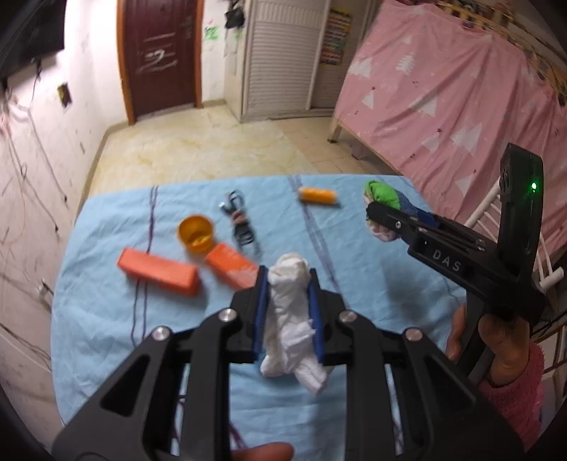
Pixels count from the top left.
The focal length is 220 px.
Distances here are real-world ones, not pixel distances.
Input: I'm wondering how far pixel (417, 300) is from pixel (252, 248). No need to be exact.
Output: Straight line: 21 centimeters.
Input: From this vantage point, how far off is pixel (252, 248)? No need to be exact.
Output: It's 24 centimeters away.
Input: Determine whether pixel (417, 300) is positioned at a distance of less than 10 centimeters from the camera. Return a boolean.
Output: False
